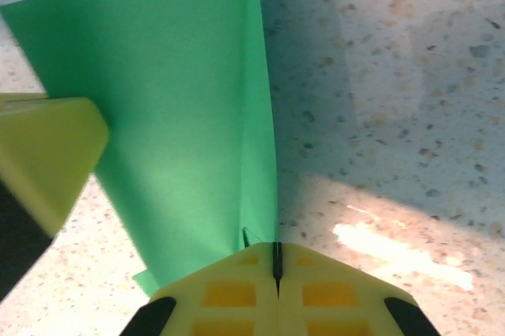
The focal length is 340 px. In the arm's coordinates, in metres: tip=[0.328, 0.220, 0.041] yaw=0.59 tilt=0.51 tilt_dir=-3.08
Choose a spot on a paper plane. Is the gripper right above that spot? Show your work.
Paper plane: pixel (178, 100)
Where the gripper would land: (318, 214)
Error right in the image ≈ -0.048 m
Error up in the image ≈ 0.041 m
Image right, in the arm's axes = (cos(yaw), sin(yaw)) = (cos(0.59), sin(0.59)) = (0.831, 0.556)
Image up, in the arm's axes = (-sin(yaw), cos(yaw)) = (-0.556, 0.831)
Move = error right × image right + error up × image up = -0.048 × (0.831, 0.556) + 0.041 × (-0.556, 0.831) = (-0.063, 0.007) m
Target = tip + move = (0.328, 0.220) + (-0.063, 0.007) = (0.265, 0.227) m
Length of the move = √((-0.063)² + 0.007²) = 0.063 m
Lined up (within 0.02 m)? 0.063 ≥ 0.02, so no
